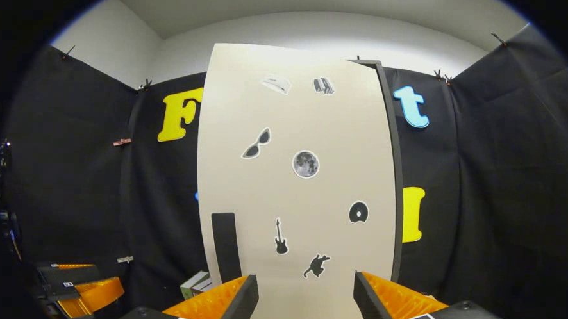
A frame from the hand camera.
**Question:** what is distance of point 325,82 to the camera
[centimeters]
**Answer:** Around 36 cm

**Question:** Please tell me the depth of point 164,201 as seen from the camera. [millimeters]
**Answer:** Around 668 mm

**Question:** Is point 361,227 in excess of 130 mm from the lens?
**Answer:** Yep

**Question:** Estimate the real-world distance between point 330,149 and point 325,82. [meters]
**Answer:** Around 0.15 m

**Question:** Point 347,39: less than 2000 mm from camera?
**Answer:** Yep

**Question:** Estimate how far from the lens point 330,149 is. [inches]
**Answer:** Around 13 in

